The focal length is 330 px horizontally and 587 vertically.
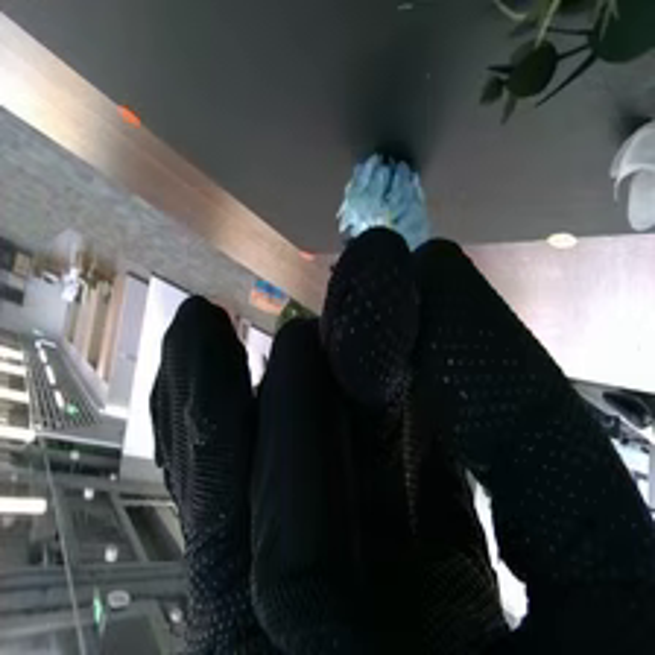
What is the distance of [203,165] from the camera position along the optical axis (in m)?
0.232

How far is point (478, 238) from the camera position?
0.201 metres

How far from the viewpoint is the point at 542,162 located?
13.9 centimetres

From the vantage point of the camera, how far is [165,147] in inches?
9.06

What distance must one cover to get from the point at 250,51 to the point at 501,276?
0.609 feet

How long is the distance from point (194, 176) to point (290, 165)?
0.097m

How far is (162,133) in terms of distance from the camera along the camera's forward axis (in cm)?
21.4

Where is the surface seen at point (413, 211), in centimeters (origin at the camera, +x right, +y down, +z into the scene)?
(4.0, -3.1, 16.1)

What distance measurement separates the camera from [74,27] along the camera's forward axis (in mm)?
161

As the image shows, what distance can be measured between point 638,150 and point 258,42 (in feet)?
0.471

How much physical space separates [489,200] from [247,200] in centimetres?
17.1

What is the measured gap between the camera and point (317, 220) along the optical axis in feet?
0.820

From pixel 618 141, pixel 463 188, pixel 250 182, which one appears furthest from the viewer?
pixel 250 182

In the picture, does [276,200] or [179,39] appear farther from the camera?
[276,200]

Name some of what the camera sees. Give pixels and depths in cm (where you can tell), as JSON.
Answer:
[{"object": "light-blue flower", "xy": [384, 200], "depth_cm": 16.1}, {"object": "white flower", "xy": [638, 173]}]

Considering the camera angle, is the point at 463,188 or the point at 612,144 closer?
the point at 612,144

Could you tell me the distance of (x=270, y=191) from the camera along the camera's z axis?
23.5 centimetres

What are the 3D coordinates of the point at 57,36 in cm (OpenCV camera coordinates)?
(-14.1, -8.4, 16.9)
